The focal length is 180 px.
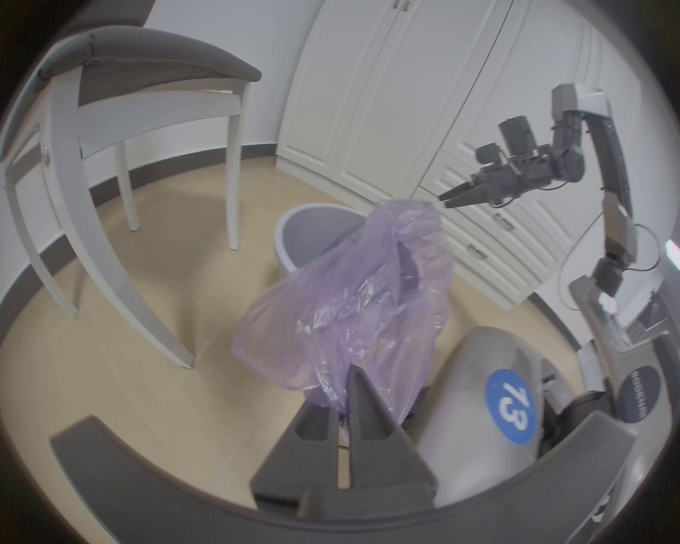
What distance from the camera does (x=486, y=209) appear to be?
24.24 inches

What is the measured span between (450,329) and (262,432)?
60.1 centimetres

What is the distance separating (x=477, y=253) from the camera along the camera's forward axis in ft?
2.366

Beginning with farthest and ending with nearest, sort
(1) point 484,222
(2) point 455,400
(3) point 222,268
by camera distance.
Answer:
(1) point 484,222, (3) point 222,268, (2) point 455,400

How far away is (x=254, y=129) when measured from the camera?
878 millimetres

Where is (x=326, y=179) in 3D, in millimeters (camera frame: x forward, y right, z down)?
(900, -68, -495)

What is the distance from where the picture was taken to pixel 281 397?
0.944ft

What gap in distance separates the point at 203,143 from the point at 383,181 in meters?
0.927

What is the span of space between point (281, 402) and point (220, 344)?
0.164 meters

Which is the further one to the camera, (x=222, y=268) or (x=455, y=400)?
(x=222, y=268)

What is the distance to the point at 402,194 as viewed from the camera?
76.4 centimetres

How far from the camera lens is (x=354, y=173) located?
81.2 centimetres

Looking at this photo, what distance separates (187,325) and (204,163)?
3.018 feet

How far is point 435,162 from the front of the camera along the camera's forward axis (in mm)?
625

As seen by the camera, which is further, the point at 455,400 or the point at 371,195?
the point at 371,195

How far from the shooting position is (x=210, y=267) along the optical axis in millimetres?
418

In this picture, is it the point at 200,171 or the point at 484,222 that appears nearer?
the point at 484,222

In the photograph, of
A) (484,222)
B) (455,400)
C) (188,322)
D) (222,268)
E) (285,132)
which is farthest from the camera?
(285,132)

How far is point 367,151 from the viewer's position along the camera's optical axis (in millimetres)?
731

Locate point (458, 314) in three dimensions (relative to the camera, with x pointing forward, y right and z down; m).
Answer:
(0.624, 0.460, 0.159)

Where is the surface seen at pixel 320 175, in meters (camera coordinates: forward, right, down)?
(0.904, -0.102, -0.522)

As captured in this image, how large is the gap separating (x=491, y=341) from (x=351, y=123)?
3.029 ft

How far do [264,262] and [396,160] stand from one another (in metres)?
0.674
